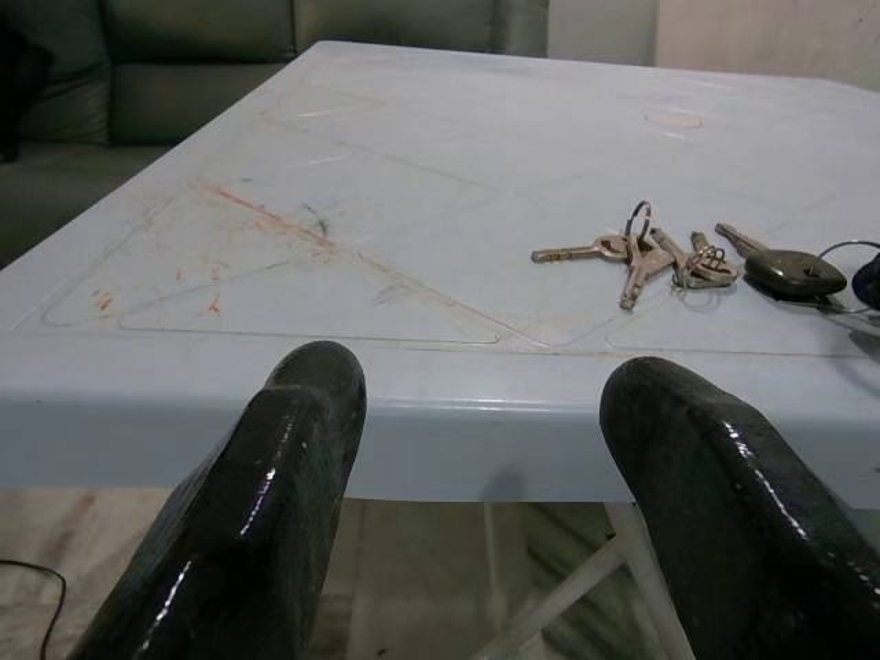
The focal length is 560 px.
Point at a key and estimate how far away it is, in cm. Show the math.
Pixel: (609, 246)
Edge pixels: (543, 249), (626, 248)
Span in the image = √((626 − 543)² + (249 − 248)²) = 83 px
Physical span ≈ 3.8 cm
Depth = focal length × physical span / span in the image = 560 × 3.8 / 83 = 25.6 cm
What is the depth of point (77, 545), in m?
0.907
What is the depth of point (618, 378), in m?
0.100
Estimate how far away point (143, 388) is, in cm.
17.1
